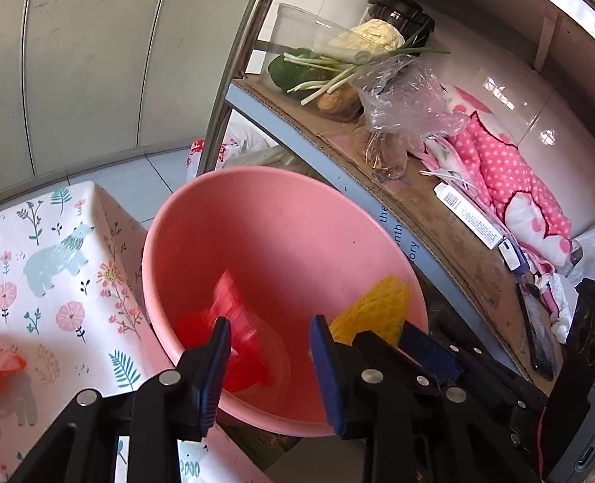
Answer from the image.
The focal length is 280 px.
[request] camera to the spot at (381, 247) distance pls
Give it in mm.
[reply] 275 mm.
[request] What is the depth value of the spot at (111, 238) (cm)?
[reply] 18.5 cm.
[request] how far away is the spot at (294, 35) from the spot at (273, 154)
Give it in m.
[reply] 0.243 m.
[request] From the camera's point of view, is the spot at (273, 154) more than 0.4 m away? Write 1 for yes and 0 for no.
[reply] 1
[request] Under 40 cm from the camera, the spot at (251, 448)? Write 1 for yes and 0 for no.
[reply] 1
